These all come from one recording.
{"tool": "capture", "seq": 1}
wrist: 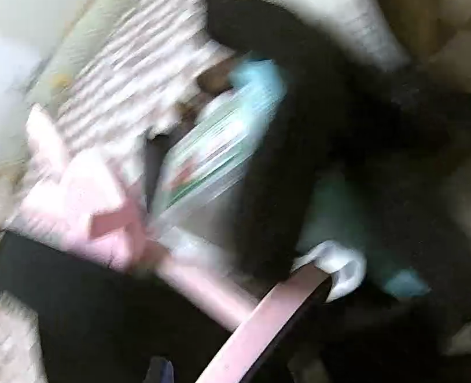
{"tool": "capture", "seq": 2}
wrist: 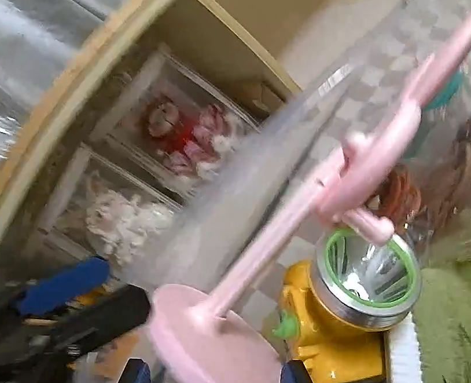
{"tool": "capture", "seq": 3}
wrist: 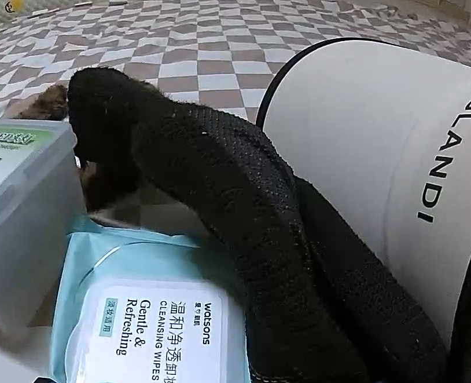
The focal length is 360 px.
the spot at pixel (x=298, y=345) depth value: 9.1 cm
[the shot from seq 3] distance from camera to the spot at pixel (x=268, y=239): 9.5 cm
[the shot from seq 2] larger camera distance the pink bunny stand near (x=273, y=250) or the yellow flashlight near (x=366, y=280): the pink bunny stand
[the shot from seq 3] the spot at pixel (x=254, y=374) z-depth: 10.1 cm
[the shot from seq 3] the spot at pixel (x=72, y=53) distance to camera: 43.0 cm
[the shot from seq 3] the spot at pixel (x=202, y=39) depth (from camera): 46.2 cm
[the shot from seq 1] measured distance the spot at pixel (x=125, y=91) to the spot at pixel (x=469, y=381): 62.3 cm
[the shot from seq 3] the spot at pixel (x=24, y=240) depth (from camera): 13.1 cm
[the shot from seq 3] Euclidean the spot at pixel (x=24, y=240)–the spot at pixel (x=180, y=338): 8.0 cm
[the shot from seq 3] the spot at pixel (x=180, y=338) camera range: 10.9 cm
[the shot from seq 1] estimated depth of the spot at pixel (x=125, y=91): 60.0 cm
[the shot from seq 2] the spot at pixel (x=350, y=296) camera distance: 12.9 cm
